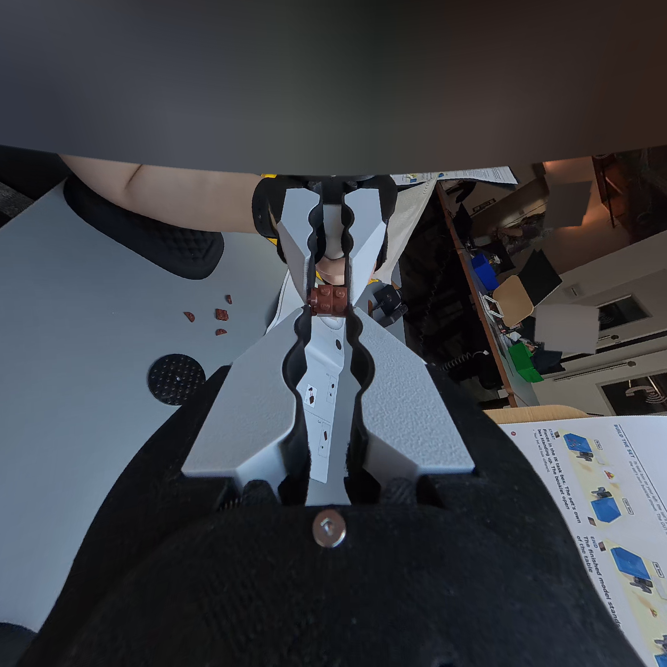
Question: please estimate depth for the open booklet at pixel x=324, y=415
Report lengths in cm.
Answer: 49.1

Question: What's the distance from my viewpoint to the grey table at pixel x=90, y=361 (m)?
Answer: 0.286

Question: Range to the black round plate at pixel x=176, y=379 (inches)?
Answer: 13.3

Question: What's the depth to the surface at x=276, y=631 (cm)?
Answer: 3.9

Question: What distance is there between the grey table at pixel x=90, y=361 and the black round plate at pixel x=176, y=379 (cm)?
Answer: 8.3

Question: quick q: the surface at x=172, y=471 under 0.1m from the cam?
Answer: yes

